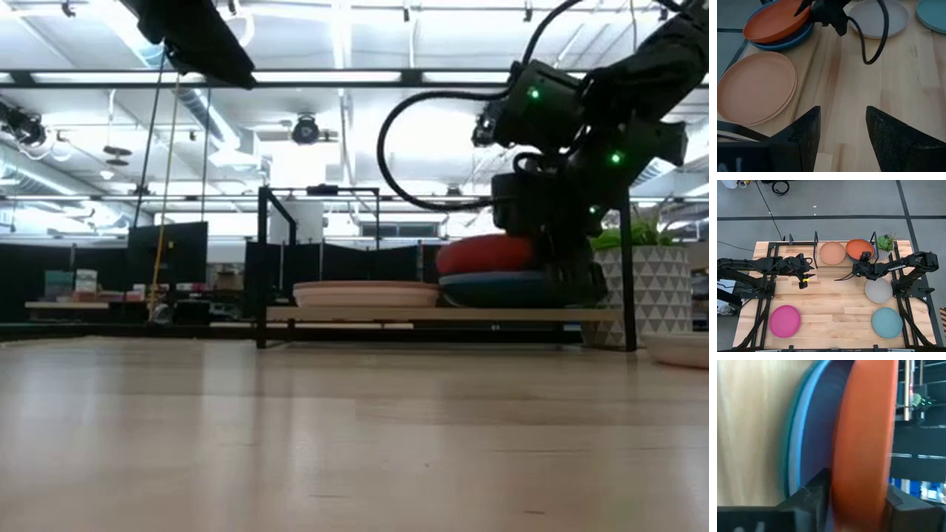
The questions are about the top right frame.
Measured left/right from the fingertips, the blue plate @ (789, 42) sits 5 inches left.
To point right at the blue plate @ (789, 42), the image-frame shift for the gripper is up.
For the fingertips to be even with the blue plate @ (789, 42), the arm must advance 12 inches.
